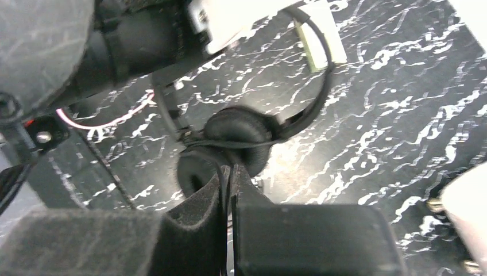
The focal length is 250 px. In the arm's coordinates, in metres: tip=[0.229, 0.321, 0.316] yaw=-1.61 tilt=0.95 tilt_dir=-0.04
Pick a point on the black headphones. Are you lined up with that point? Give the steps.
Black headphones: pixel (237, 137)
Spot straight below the gripper: (237, 163)
Gap right in the image: about 0.004 m
Gap up in the image: about 0.025 m
Image right, in the arm's axes = (cos(yaw), sin(yaw)) = (cos(-1.61), sin(-1.61)) = (-0.039, -0.999)
Image up, in the arm's axes = (-sin(yaw), cos(yaw)) = (0.999, -0.039)
Move = gap right * image right + gap up * image up = 0.004 * (-0.039, -0.999) + 0.025 * (0.999, -0.039) = (0.025, -0.005) m
Target = tip + move = (0.229, 0.321) + (0.025, -0.005) = (0.254, 0.316) m
Length of the move = sqrt(0.025^2 + (-0.005)^2) = 0.025 m
Lined up (within 0.02 m)? 0.025 >= 0.02, so no
